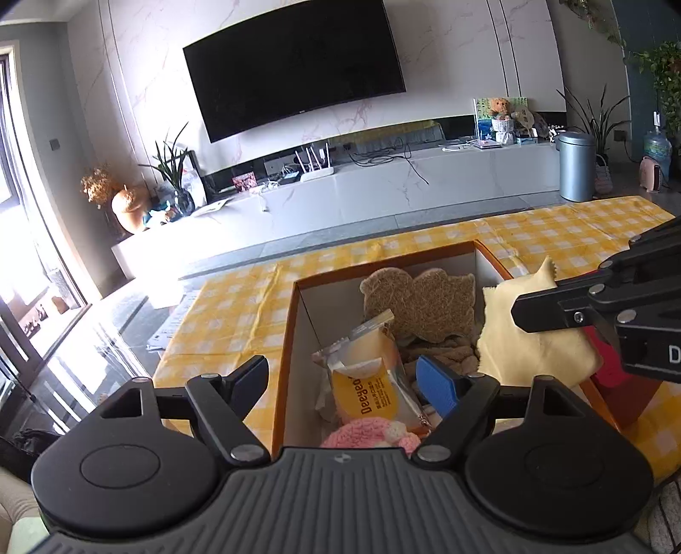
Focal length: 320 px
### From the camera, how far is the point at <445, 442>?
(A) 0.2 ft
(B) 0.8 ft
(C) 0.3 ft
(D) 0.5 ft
A

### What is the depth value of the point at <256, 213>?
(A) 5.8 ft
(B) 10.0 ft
A

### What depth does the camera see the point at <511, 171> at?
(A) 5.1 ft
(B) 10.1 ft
A

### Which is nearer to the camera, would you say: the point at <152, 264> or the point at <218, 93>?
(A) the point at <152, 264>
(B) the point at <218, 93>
B

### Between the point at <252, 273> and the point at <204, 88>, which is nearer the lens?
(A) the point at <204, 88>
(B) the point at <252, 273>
B

